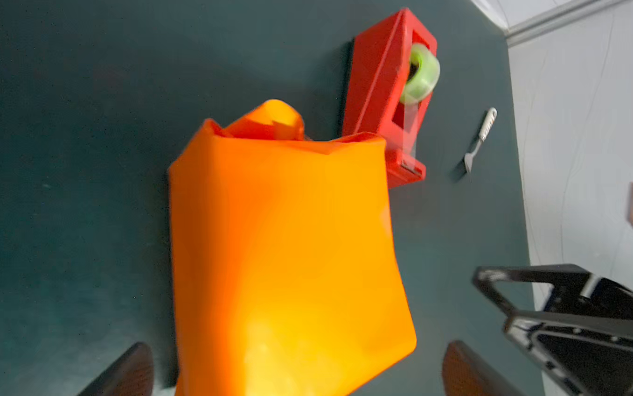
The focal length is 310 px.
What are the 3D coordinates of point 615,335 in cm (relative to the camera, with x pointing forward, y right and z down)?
(18.6, 16.3, 7.0)

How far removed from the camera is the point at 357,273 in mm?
180

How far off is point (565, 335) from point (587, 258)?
53.7 centimetres

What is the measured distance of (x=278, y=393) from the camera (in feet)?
0.47

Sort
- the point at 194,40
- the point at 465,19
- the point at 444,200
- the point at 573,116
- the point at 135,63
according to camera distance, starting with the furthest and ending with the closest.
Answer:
the point at 573,116 > the point at 465,19 > the point at 444,200 > the point at 194,40 > the point at 135,63

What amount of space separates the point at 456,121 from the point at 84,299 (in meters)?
0.49

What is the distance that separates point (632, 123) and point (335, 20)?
584 millimetres

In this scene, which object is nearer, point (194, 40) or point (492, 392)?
point (492, 392)

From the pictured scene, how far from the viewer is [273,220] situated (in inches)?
5.98

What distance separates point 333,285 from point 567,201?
2.170 feet

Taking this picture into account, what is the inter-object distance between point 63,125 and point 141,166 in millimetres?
44

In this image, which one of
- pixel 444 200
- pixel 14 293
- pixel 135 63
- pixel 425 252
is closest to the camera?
pixel 14 293

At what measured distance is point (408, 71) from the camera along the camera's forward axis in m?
0.28

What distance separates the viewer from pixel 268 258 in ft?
0.49

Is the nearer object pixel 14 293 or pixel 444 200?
pixel 14 293

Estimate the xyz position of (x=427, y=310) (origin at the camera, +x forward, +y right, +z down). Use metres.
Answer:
(0.392, 0.131, 0.125)

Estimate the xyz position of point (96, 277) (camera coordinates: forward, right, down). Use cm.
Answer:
(17.1, -12.5, 4.2)

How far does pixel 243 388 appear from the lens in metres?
0.13

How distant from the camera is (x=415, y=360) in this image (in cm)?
36.7

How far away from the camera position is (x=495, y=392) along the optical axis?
0.251 feet

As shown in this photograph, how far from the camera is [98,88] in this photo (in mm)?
177

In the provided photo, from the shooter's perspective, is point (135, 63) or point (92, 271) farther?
point (135, 63)

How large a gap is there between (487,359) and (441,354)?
13.0 centimetres
